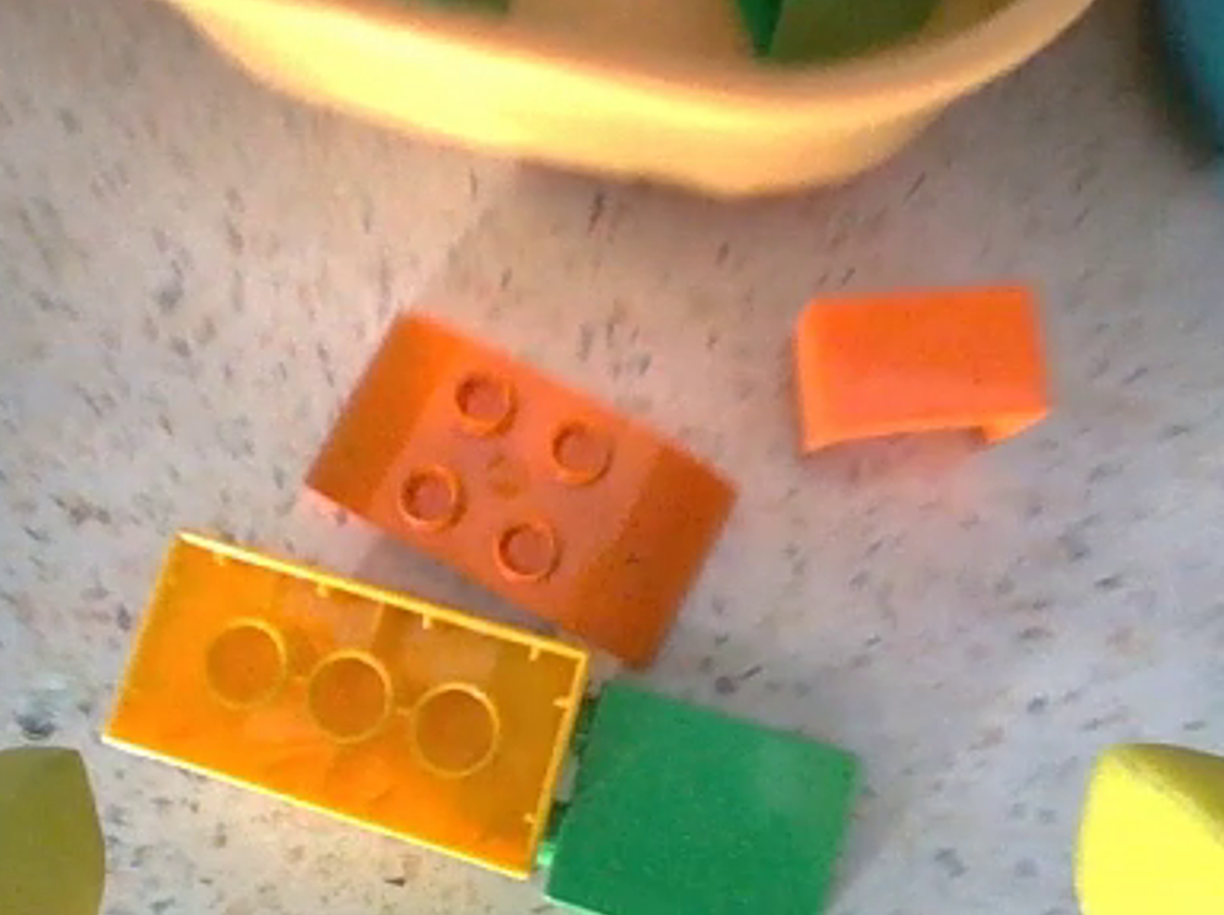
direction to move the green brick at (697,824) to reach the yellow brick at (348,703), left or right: left
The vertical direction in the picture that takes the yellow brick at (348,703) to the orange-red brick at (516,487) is up.
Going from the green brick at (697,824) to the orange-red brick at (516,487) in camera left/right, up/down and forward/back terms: 1.0 inches left, 1.8 inches up and 0.3 inches forward.
